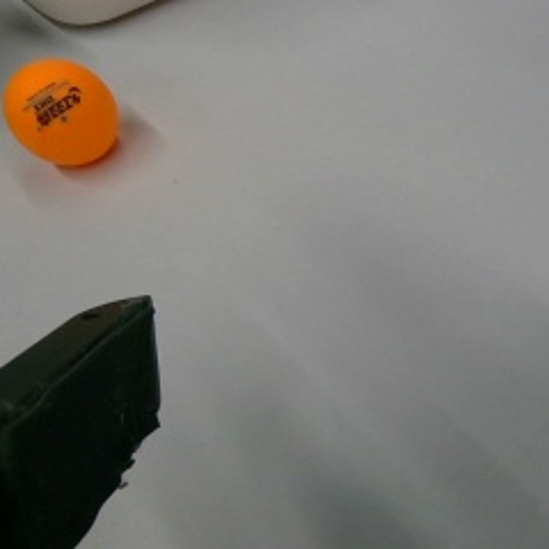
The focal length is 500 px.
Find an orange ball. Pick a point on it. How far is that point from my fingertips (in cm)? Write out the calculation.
Where the fingertips would meet: pixel (388, 303), depth ≈ 11.2 cm
Orange ball: pixel (58, 99), depth ≈ 18.1 cm
Forward = object depth - fingertip depth = 18.1 - 11.2 = 6.9 cm
Right of the fingertips ≈ -11.5 cm
Down from the fingertips ≈ -7.0 cm
Straight-line distance = √(forward² + right² + down²) = √(6.9² + (-11.5)² + (-7.0)²) = 15.1 cm
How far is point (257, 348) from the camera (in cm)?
15.4
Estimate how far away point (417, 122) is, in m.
0.211
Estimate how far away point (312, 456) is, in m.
0.133
